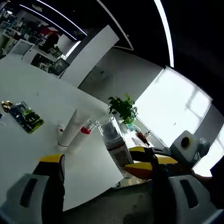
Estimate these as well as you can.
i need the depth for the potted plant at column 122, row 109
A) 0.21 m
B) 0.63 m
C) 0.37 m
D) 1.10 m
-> D) 1.10 m
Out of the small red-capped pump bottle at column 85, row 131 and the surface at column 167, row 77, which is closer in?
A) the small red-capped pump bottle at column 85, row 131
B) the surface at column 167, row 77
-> A) the small red-capped pump bottle at column 85, row 131
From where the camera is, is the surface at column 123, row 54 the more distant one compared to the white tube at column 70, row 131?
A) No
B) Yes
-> B) Yes
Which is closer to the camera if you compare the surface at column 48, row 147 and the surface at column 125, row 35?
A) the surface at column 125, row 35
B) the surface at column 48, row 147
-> B) the surface at column 48, row 147
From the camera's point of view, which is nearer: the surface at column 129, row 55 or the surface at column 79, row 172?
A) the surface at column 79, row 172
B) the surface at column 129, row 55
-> A) the surface at column 79, row 172
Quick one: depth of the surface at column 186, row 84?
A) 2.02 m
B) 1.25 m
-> A) 2.02 m
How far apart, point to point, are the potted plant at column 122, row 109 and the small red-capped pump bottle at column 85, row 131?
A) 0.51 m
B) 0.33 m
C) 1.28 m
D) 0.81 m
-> D) 0.81 m
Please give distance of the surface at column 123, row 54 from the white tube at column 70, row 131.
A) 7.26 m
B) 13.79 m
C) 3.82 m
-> C) 3.82 m
